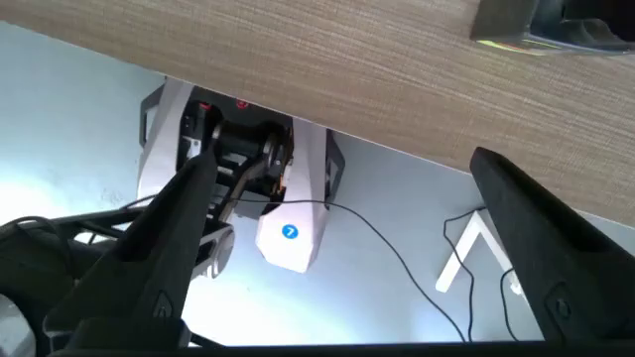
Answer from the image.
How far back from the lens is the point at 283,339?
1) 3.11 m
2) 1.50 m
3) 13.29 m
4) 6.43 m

2)

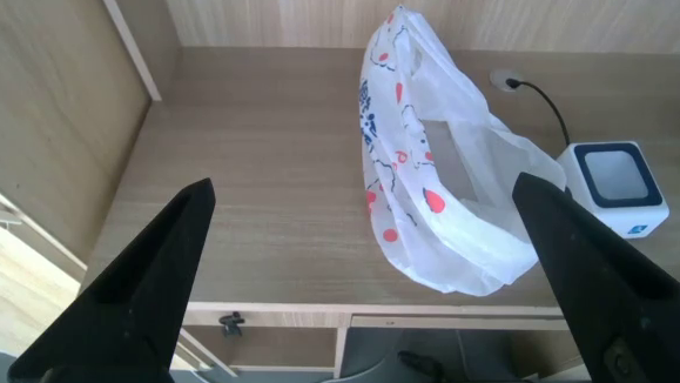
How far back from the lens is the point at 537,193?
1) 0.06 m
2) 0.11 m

2)

